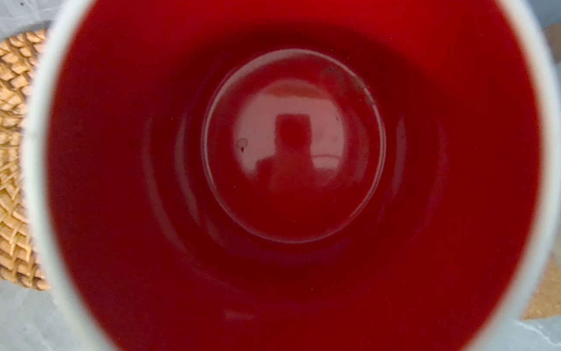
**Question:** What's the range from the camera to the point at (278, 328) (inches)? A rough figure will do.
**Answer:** 3 in

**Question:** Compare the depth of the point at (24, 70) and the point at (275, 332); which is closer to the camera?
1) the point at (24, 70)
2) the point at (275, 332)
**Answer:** 2

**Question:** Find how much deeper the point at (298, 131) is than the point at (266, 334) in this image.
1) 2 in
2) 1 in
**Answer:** 1

